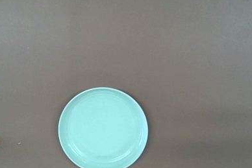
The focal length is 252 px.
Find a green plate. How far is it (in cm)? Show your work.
Position in the image: (103, 130)
Opposite edges: (71, 98), (134, 161)
Apparent size = sqrt((134 - 71)^2 + (161 - 98)^2) = 89 px
True size: about 19.9 cm
Distance from the camera = focal length * true size / apparent size = 252 * 19.9 / 89 = 56.3 cm
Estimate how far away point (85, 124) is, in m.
0.57
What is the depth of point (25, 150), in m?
0.59
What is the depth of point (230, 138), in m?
0.57
